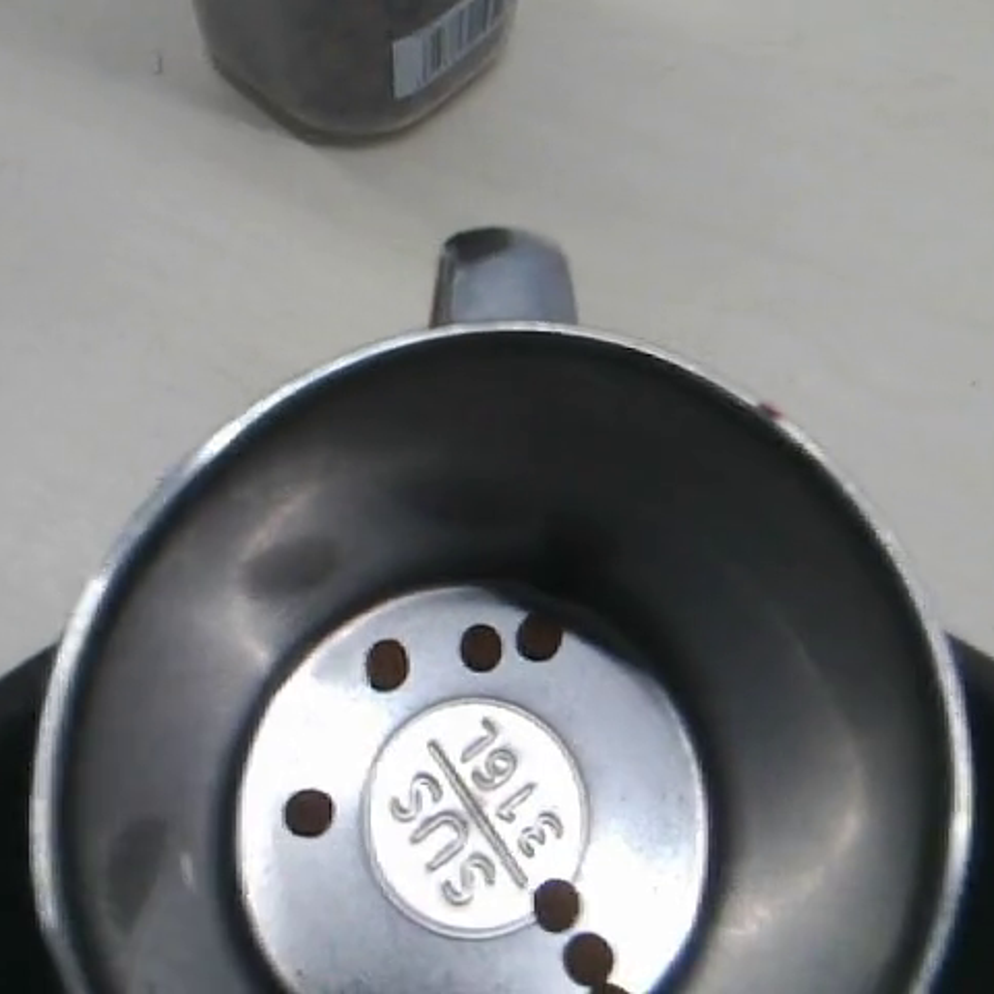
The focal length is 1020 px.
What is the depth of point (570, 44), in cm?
23.8
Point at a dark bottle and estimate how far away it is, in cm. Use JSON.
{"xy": [348, 71], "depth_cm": 20.1}
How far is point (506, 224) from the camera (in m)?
0.214
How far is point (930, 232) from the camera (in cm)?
21.8
